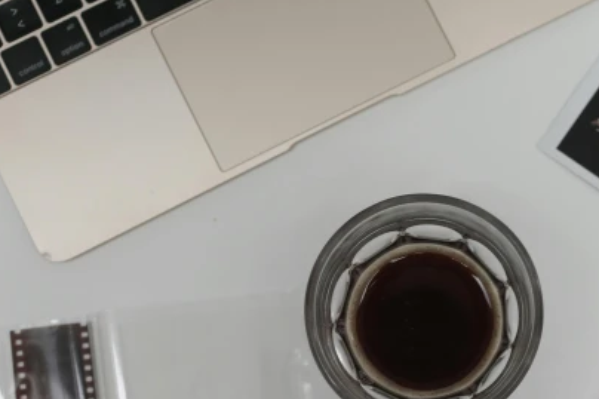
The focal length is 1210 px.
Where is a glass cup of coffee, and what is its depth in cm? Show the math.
Location: (424, 313)
Edge pixels: (306, 313), (540, 310)
Span in the image = √((540 − 306)² + (313 − 310)²) = 234 px
True span ≈ 10.1 cm
Distance = focal length × true span ÷ span in the image = 1210 × 10.1 ÷ 234 = 52.2 cm
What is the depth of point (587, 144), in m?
0.532
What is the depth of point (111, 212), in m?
0.510
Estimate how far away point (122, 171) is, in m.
0.510
